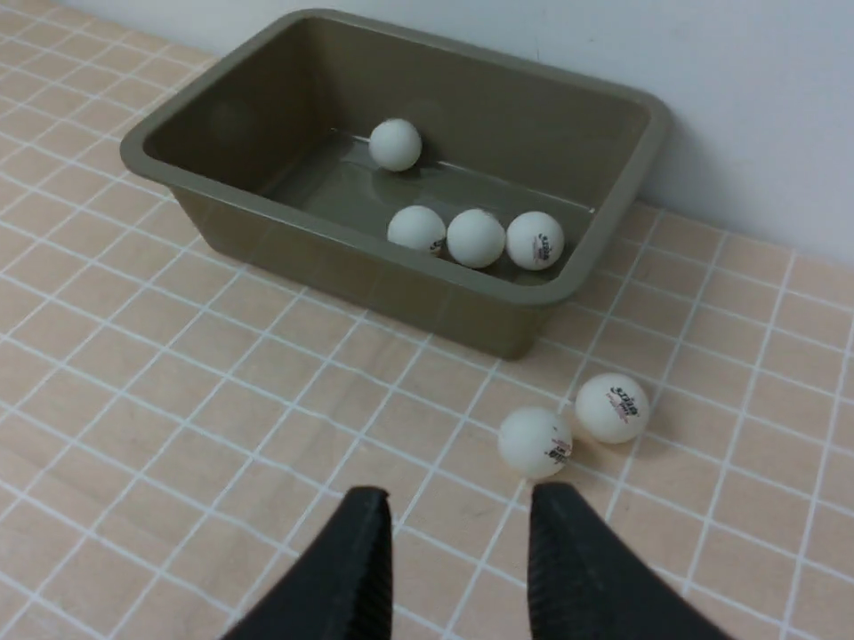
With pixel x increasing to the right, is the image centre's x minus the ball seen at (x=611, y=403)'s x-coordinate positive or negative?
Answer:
negative
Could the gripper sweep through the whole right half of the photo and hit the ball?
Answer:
yes
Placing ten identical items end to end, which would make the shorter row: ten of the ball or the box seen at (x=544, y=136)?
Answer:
the ball
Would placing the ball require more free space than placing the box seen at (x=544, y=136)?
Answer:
no
